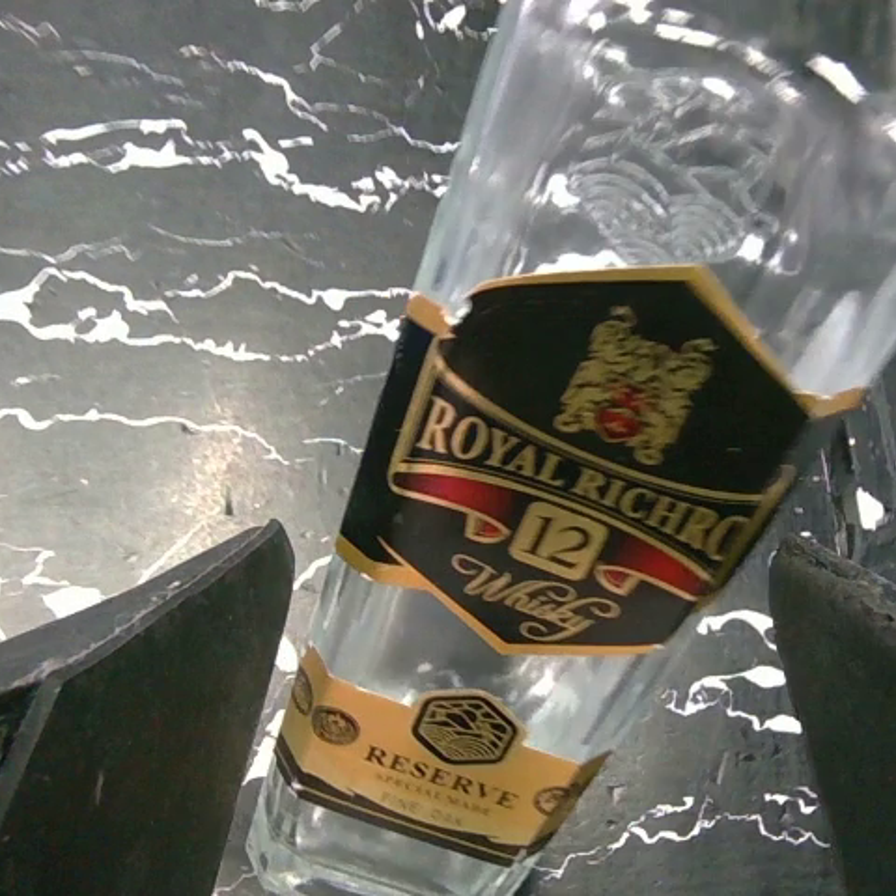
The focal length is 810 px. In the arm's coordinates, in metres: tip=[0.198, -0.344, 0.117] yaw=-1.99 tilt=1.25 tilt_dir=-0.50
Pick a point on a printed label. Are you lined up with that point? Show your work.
Printed label: at (428, 770)
Spot straight below the gripper: (525, 552)
Gap right in the image ≈ -0.014 m
Gap up in the image ≈ -0.038 m
Image right, in the arm's axes = (cos(yaw), sin(yaw)) = (cos(-1.99), sin(-1.99)) = (-0.407, -0.913)
Image up, in the arm's axes = (-sin(yaw), cos(yaw)) = (0.913, -0.407)
Move = gap right × image right + gap up × image up = -0.014 × (-0.407, -0.913) + (-0.038) × (0.913, -0.407) = (-0.029, 0.028) m
Goal = tip + move = (0.198, -0.344) + (-0.029, 0.028) = (0.169, -0.316) m
Length of the move = √((-0.029)² + 0.028²) = 0.040 m
Lined up (within 0.02 m)? 0.040 ≥ 0.02, so no
